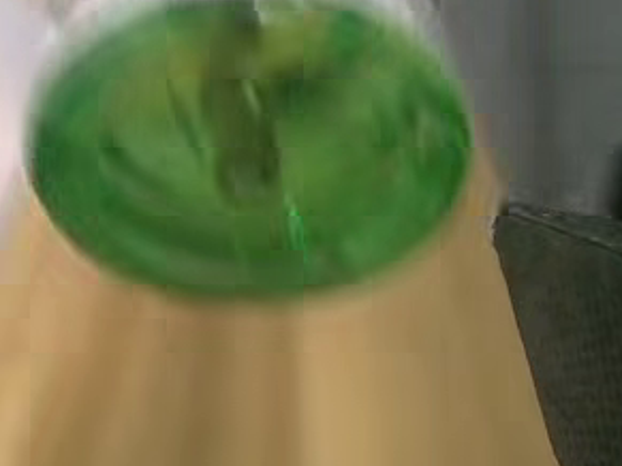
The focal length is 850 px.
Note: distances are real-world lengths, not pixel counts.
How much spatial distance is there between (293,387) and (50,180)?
28.2 cm

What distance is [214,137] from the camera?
96 millimetres

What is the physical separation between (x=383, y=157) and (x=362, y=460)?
24.8 cm

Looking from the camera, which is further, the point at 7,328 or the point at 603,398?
the point at 7,328

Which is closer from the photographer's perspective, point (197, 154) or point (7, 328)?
point (197, 154)

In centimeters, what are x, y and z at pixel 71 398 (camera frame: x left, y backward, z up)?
(11.5, -39.7, -8.0)

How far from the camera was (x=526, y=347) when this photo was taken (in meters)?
0.102

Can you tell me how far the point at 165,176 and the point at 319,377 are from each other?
0.278 meters

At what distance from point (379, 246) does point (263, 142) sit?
0.071 ft

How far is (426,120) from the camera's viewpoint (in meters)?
0.098

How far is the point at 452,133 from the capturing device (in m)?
0.100

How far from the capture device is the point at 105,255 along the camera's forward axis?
0.104m

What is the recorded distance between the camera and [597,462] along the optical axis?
88 millimetres

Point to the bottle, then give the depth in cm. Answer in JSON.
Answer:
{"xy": [246, 129], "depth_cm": 9.6}

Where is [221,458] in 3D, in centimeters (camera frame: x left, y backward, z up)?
(3.7, -34.8, -9.1)

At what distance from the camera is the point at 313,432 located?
13.65 inches

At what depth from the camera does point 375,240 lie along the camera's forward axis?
4.28 inches
